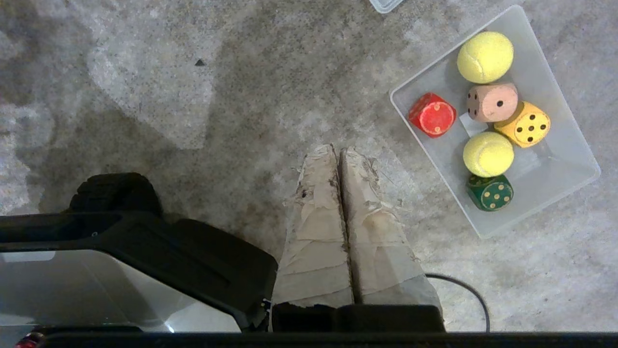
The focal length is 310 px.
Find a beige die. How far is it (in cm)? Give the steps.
Location: (492, 102)
Edges: (490, 84), (494, 122)
Span in pixels = sqrt((494 - 490)^2 + (122 - 84)^2) = 38 px
Real span: about 5.0 cm
Depth = focal length * real span / span in pixels = 310 * 5.0 / 38 = 40.8 cm
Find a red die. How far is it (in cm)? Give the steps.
Location: (432, 115)
Edges: (415, 102), (449, 128)
Span in pixels = sqrt((449 - 415)^2 + (128 - 102)^2) = 43 px
Real span: about 5.9 cm
Depth = focal length * real span / span in pixels = 310 * 5.9 / 43 = 42.5 cm
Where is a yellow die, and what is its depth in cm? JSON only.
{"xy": [527, 123], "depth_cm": 42.0}
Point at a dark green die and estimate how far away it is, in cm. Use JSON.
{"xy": [490, 193], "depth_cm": 45.9}
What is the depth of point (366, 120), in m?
0.48
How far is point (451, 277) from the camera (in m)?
0.57
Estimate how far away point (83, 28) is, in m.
0.45
